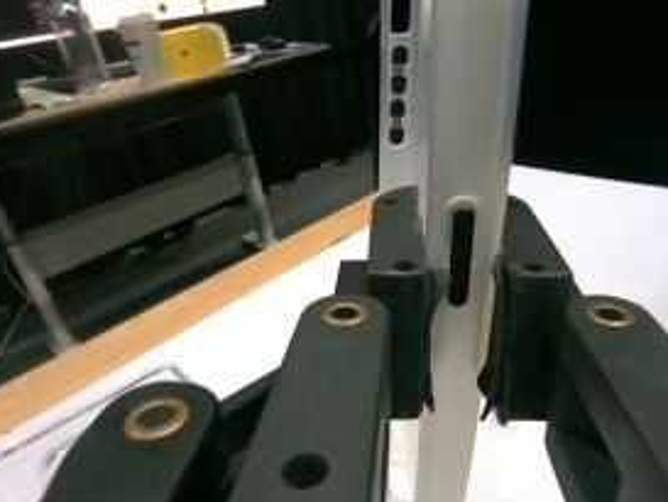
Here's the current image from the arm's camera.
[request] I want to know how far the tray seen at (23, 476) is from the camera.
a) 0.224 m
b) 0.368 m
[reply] b) 0.368 m
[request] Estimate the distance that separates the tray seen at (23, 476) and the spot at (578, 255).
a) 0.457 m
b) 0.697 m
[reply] a) 0.457 m
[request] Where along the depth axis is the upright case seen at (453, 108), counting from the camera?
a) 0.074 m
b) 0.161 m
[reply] a) 0.074 m
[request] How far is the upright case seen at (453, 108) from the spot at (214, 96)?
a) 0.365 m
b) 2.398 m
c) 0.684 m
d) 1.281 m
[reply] d) 1.281 m
